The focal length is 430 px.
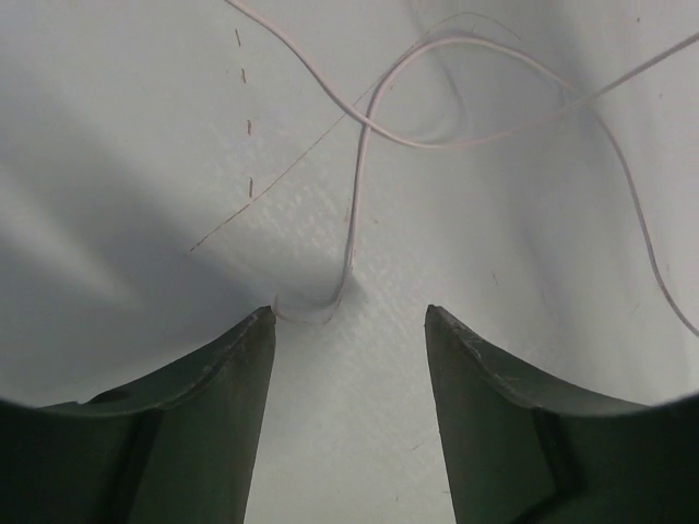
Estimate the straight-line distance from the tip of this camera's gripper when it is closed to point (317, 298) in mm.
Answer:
17

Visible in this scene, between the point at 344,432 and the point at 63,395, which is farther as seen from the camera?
the point at 344,432

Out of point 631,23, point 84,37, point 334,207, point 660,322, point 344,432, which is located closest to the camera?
point 84,37

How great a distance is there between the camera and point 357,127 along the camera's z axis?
0.510 feet

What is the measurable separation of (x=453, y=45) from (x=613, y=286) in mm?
185

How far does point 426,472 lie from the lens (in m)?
0.212

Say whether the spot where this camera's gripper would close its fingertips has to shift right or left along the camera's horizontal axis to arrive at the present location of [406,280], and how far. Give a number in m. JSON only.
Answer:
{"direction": "right", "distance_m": 0.024}

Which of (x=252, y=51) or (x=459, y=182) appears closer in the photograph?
(x=252, y=51)

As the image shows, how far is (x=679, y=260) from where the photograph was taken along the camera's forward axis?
302mm

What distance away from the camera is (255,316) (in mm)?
135

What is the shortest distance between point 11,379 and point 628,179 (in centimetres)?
30.1

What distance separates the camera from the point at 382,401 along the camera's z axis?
0.188 m

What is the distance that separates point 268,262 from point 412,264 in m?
0.063

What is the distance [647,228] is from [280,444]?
259mm

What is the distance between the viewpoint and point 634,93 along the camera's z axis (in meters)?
0.236

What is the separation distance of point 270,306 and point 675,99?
27.6 cm

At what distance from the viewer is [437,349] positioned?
0.127 metres

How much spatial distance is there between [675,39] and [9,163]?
0.325m

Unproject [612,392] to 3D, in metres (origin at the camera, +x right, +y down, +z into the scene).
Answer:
(0.178, 0.087, 0.291)

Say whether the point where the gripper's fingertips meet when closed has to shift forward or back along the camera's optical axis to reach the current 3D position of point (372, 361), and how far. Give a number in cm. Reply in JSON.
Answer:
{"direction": "forward", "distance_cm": 3.1}

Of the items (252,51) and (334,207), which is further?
(334,207)

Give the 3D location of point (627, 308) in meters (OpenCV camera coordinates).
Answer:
(0.181, 0.028, 0.279)

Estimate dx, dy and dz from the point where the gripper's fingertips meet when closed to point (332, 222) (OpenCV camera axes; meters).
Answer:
(-0.006, -0.034, 0.009)

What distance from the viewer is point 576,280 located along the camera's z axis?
0.243m

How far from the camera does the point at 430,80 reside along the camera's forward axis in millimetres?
167

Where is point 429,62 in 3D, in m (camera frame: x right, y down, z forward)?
(0.030, -0.079, 0.165)

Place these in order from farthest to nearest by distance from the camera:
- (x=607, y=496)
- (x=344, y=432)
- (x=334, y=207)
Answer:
(x=344, y=432)
(x=334, y=207)
(x=607, y=496)
